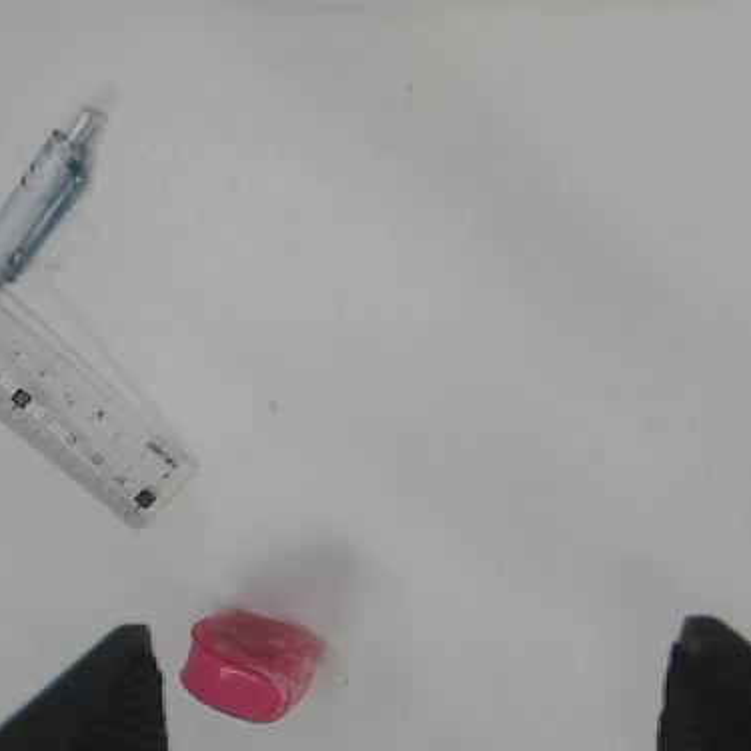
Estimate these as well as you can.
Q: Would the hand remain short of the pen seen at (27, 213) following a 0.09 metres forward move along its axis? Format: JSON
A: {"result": true}
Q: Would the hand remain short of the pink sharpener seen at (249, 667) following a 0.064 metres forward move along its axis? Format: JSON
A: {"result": true}
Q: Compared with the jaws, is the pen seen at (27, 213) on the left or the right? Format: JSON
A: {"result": "left"}
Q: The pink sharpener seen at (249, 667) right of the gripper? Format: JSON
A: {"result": false}
